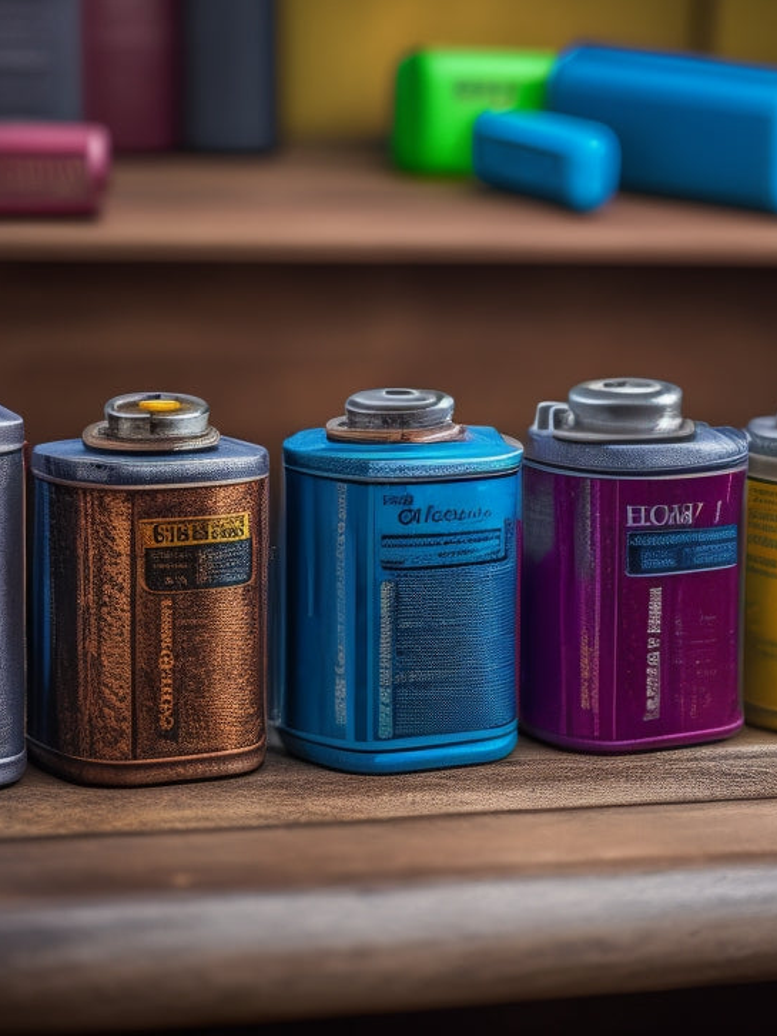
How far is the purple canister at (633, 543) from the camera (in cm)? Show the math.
Opposite edges: (638, 377), (628, 750)
True size ≈ 5.7 cm
Size in pixels = √((638 − 628)² + (750 − 377)²) = 373 px
Focal length ≈ 4360 px
Distance from the camera = focal length × true size / size in pixels = 4360 × 5.7 / 373 = 66.6 cm
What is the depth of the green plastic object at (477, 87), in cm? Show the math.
Opposite edges: (392, 104), (544, 104)
True size ≈ 3.1 cm
Size in pixels = 544 − 392 = 152 px
Distance from the camera = focal length × true size / size in pixels = 4360 × 3.1 / 152 = 88.9 cm
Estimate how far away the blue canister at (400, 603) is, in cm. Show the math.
Opposite edges: (402, 387), (398, 773)
True size ≈ 5.8 cm
Size in pixels = √((402 − 398)² + (773 − 387)²) = 386 px
Distance from the camera = focal length × true size / size in pixels = 4360 × 5.8 / 386 = 65.5 cm
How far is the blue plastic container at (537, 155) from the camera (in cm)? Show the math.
Opposite edges: (472, 141), (620, 174)
True size ≈ 3.0 cm
Size in pixels = √((620 − 472)² + (174 − 141)²) = 152 px
Distance from the camera = focal length × true size / size in pixels = 4360 × 3.0 / 152 = 86.1 cm
